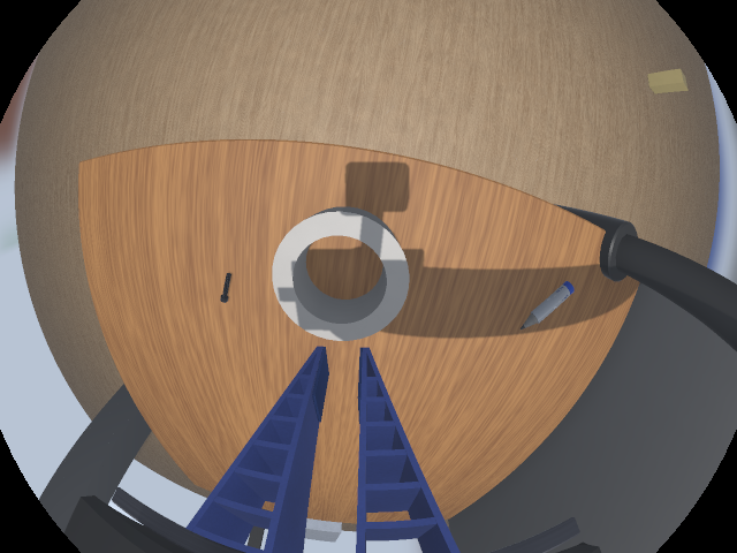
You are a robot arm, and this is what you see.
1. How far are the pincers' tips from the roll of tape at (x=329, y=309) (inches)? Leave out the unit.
5.3
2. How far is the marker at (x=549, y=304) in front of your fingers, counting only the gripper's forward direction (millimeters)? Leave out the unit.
136
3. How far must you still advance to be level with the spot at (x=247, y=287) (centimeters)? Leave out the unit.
15.0
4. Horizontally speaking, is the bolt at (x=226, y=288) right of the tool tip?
Nope
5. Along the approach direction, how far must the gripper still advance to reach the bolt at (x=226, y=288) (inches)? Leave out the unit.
5.6
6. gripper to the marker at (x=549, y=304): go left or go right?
right
